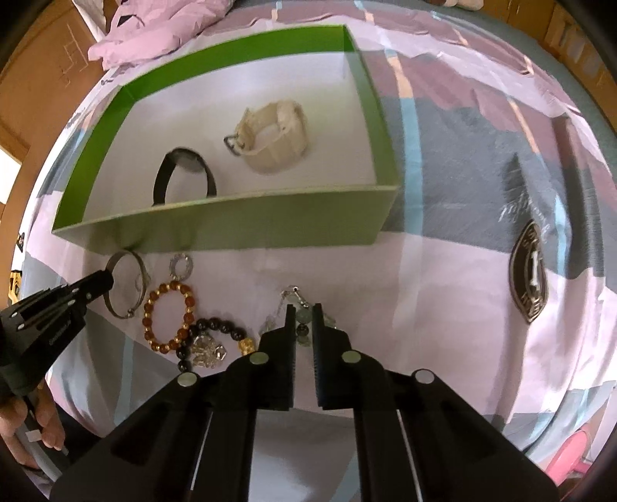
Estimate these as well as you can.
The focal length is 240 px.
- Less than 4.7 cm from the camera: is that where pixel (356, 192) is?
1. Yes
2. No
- 2.
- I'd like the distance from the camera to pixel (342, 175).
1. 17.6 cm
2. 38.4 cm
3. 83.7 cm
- 1.
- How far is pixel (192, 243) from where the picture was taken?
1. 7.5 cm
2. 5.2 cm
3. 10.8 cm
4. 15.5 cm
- 4.
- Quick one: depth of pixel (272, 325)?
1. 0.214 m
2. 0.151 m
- 2.
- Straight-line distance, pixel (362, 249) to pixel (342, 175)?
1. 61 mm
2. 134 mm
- 1.
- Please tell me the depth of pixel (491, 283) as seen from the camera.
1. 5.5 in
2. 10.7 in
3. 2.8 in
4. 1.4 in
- 1.
